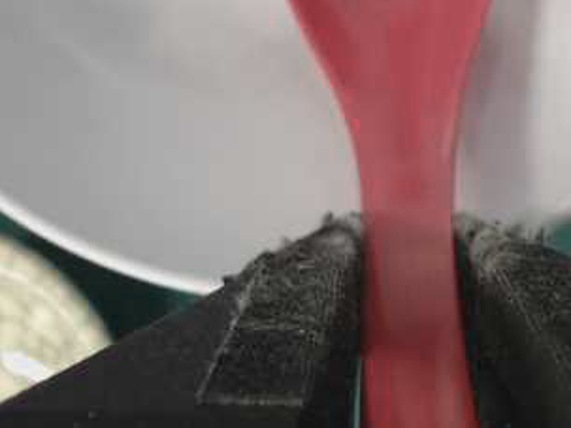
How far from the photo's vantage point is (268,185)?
0.20 metres

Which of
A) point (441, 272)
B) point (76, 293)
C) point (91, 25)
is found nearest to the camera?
point (441, 272)

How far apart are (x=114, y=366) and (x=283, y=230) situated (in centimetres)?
9.9

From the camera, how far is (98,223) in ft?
0.63

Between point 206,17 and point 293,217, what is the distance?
0.05m

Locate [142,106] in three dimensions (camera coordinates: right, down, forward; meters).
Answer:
(-0.025, -0.019, 0.213)

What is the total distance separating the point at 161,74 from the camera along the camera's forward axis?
218mm

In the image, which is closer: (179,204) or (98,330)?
(179,204)

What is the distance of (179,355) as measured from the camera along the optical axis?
10.0 cm

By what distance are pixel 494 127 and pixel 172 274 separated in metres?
0.06

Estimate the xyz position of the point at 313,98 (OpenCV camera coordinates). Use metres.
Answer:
(0.005, -0.020, 0.212)

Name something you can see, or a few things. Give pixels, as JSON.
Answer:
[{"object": "spoon", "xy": [392, 10]}]

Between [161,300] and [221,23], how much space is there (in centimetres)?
7.0

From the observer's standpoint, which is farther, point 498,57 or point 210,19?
point 210,19

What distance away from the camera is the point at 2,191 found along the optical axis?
19.1cm

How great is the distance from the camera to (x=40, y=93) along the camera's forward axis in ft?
0.67

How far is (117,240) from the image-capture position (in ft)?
0.63

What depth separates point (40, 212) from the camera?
0.627 ft
